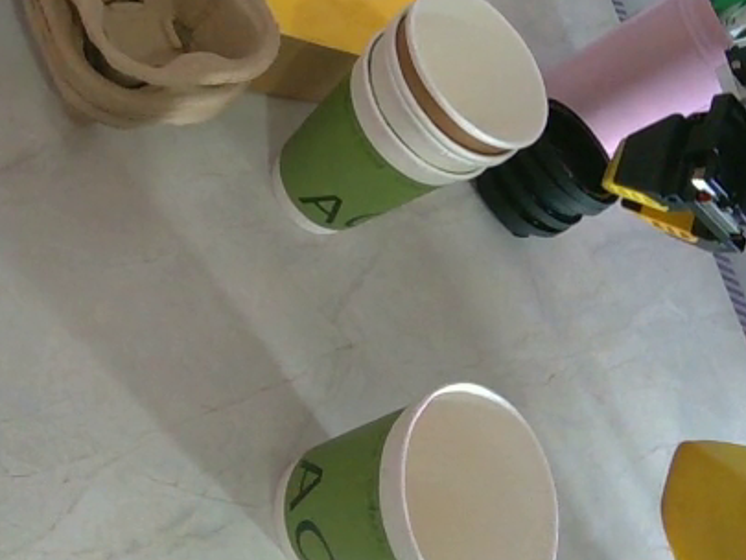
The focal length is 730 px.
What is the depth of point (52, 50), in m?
0.326
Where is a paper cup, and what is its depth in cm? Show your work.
Pixel: (430, 507)
Edges: (301, 458), (558, 525)
Size in the image = √((558 - 301)² + (525 - 458)²) = 266 px
Real size ≈ 11.7 cm
Depth = focal length · real size / size in the image = 730 · 11.7 / 266 = 32.1 cm
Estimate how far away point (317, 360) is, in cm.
39.9
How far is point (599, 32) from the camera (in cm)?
76.3
